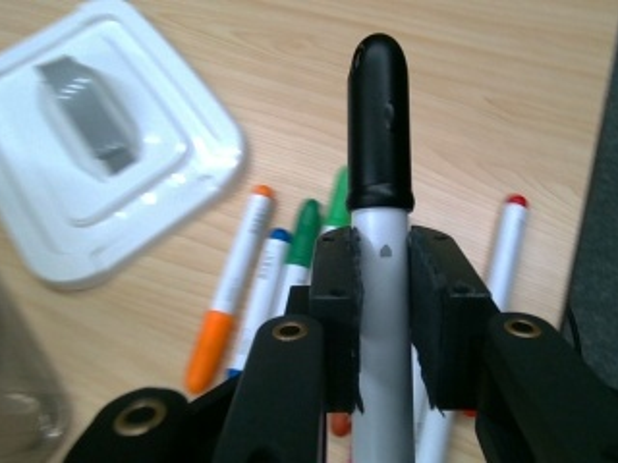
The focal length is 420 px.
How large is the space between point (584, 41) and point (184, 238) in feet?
1.104

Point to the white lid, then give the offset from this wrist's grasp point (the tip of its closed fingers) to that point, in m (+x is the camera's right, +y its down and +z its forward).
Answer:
(91,136), offset (-0.167, -0.072, 0.189)

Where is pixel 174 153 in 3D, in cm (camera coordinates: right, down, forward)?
(-9.6, -5.6, 31.2)

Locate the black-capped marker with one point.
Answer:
(381, 153)

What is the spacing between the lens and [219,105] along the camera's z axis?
32.2 centimetres

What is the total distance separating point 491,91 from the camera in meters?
0.303

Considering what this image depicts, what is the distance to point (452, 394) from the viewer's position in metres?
0.077

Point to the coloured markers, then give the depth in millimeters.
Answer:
(271, 261), 262 millimeters

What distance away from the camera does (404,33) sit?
0.338 m

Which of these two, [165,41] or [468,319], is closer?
[468,319]

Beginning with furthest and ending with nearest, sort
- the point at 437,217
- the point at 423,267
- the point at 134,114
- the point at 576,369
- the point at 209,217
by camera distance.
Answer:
the point at 134,114
the point at 209,217
the point at 437,217
the point at 423,267
the point at 576,369

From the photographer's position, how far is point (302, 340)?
0.069 meters

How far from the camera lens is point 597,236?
0.874m

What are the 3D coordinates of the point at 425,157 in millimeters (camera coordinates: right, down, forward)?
(83, -53, 290)

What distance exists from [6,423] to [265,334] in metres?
0.274

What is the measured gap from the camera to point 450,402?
0.077 metres

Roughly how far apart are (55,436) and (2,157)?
209mm

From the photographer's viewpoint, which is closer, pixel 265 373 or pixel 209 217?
pixel 265 373

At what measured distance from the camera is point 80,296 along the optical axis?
290mm

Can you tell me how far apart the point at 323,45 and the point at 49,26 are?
0.839 ft
